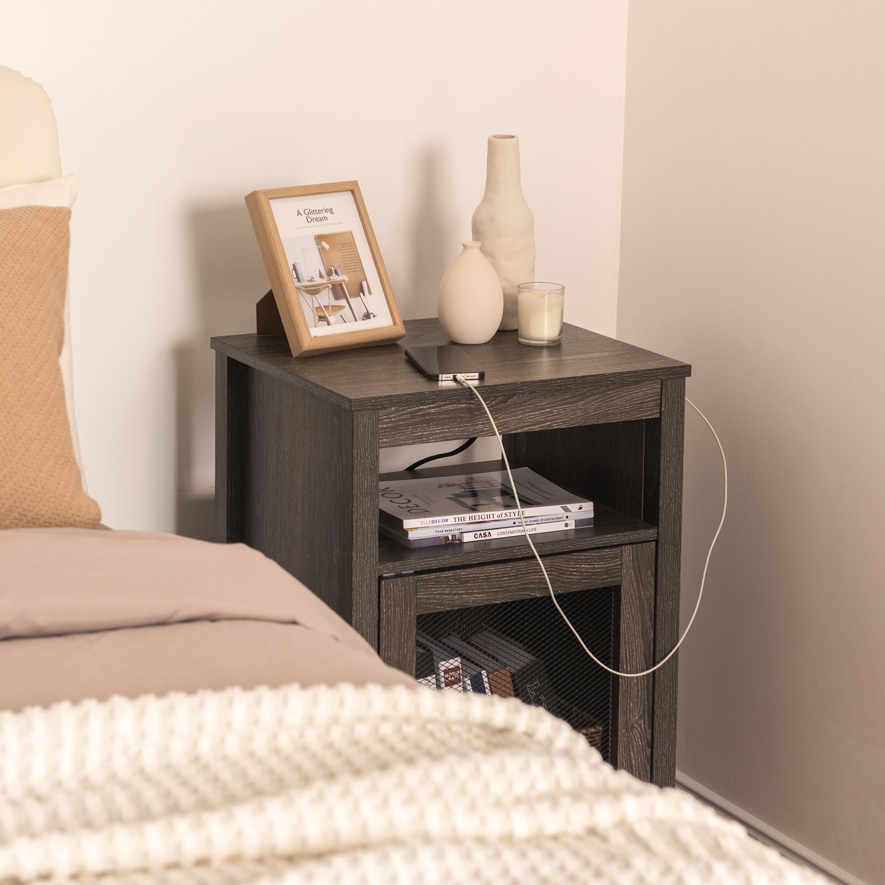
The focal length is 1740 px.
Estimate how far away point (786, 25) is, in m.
2.41
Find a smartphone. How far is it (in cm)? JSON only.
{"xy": [444, 363], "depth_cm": 220.4}
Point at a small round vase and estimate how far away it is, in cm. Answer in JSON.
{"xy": [470, 297], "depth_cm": 233.9}
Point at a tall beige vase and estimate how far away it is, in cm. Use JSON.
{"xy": [506, 222], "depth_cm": 241.7}
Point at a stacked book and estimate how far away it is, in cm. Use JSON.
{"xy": [477, 508], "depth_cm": 225.6}
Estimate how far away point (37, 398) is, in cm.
189.9
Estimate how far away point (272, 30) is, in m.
2.45
